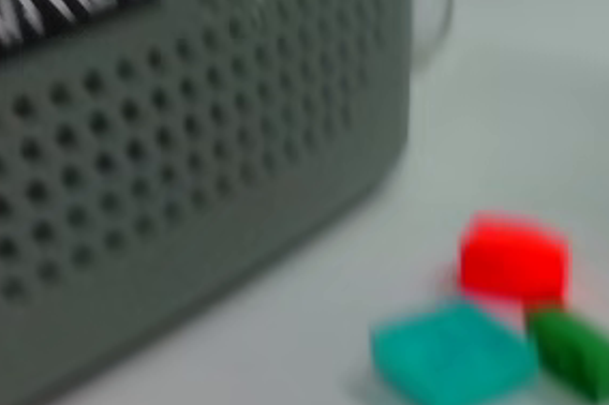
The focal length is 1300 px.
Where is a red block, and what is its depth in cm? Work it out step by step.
Position in the image: (513, 260)
Edges: (462, 249), (567, 270)
Apparent size = √((567 − 462)² + (270 − 249)²) = 107 px
Physical size ≈ 3.1 cm
Depth = focal length × physical size / apparent size = 1300 × 3.1 / 107 = 37.7 cm
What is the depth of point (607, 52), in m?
0.597
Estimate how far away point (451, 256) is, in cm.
41.1
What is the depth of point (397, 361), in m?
0.335
